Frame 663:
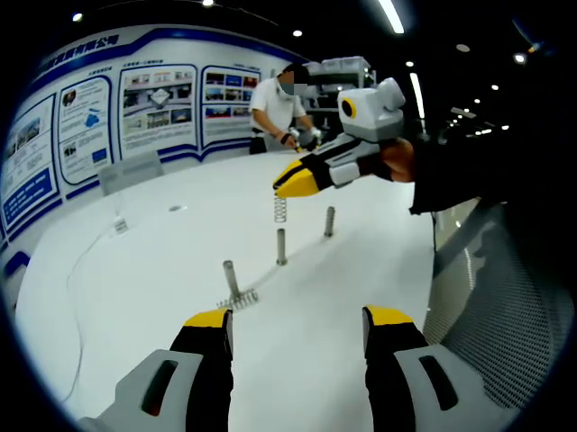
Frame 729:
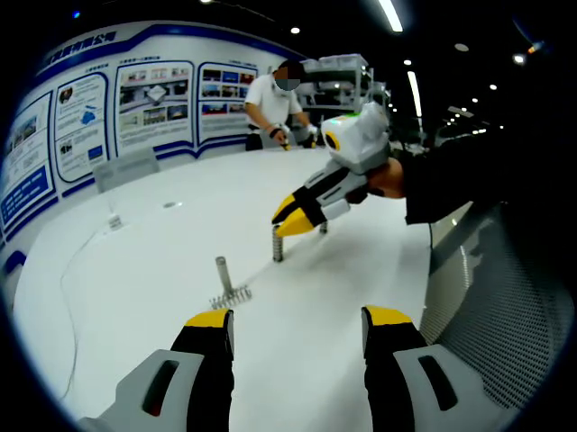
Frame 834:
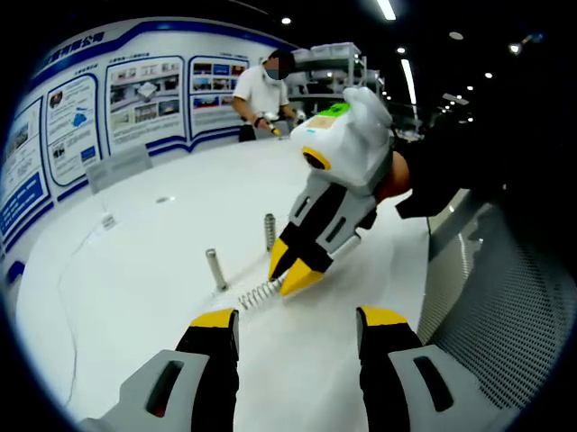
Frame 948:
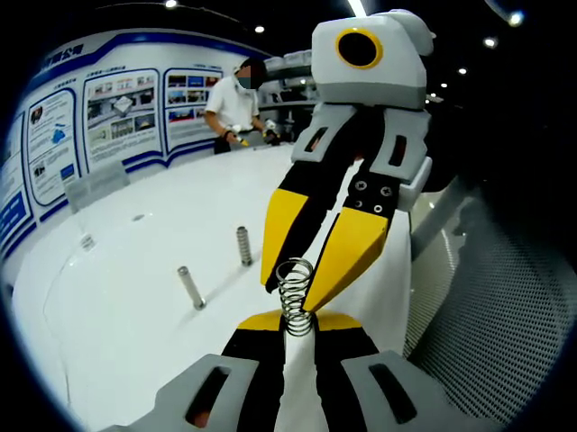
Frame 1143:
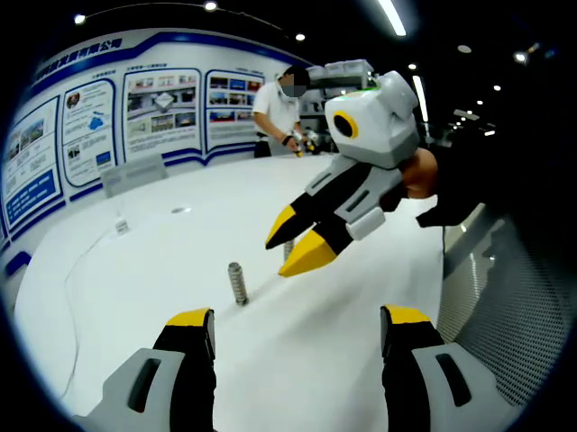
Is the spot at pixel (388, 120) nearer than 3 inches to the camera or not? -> Nope
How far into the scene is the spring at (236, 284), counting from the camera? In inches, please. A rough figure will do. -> 8 inches
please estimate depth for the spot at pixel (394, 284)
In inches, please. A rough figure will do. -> 9 inches
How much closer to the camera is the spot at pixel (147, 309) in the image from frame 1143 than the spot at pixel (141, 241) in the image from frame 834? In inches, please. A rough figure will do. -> 4 inches
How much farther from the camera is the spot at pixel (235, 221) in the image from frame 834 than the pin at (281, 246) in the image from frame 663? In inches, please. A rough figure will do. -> 3 inches
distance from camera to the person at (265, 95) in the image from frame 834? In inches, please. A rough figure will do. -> 49 inches
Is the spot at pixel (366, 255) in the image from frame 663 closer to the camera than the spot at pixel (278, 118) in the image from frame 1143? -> Yep
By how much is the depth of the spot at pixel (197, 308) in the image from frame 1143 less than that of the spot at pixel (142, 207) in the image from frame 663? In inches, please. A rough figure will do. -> 11 inches
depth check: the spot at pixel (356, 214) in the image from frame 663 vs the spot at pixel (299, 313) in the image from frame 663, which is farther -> The spot at pixel (356, 214) in the image from frame 663
